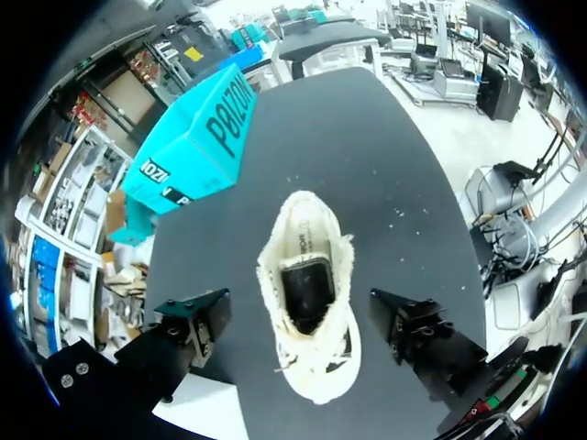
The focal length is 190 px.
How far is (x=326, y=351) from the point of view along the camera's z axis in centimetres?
14.5

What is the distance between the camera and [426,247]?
0.220 meters

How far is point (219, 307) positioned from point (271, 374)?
204 millimetres

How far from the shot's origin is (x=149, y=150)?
39.7 centimetres

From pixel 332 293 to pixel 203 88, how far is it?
0.706m

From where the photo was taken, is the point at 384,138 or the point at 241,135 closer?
the point at 384,138

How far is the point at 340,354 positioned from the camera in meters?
0.154

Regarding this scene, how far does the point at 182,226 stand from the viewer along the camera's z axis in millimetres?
390

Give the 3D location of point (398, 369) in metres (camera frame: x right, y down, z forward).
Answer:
(0.119, 0.177, 0.169)

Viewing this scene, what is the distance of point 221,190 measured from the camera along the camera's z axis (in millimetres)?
388

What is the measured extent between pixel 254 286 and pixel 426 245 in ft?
0.828

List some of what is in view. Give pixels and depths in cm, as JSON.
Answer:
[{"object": "shoe", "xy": [311, 229], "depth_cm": 24.4}, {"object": "shoebox", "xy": [198, 137], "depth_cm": 26.9}]

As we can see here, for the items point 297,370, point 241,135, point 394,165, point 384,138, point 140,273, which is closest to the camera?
point 297,370

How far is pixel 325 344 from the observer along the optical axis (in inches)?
5.72

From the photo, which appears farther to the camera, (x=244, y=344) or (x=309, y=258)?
(x=244, y=344)

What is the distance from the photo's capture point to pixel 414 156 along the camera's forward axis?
0.909 feet

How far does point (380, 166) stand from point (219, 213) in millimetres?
310

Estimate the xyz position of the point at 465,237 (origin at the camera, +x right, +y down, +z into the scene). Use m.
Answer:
(0.231, 0.015, 0.202)
